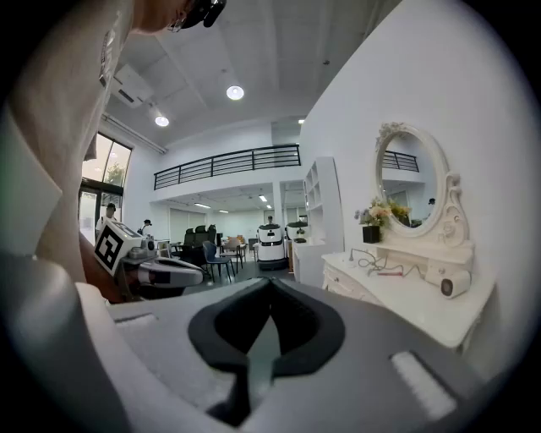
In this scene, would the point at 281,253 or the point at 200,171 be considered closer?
the point at 281,253

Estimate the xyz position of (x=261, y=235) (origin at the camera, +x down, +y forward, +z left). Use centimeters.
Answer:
(51.0, 319.5, 24.1)

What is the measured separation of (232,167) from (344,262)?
178.06 inches

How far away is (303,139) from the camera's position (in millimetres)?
3296

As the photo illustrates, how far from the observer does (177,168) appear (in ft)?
15.09

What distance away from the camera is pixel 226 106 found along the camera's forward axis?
12.284 ft

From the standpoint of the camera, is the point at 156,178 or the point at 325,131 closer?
the point at 325,131

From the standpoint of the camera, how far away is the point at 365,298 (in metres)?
0.43

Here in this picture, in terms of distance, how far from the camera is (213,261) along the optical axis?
247.3 centimetres

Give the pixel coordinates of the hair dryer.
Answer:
(456,284)

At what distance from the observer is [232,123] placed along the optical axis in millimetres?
4299

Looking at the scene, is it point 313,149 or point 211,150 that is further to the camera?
point 211,150

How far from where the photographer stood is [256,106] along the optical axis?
383.0 cm

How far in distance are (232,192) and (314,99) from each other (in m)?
4.57

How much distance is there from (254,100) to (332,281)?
5416 mm

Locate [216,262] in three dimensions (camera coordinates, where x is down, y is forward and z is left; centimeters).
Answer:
(97.4, 242.9, 112.0)

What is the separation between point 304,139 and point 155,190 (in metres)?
6.54

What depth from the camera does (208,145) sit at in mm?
4494
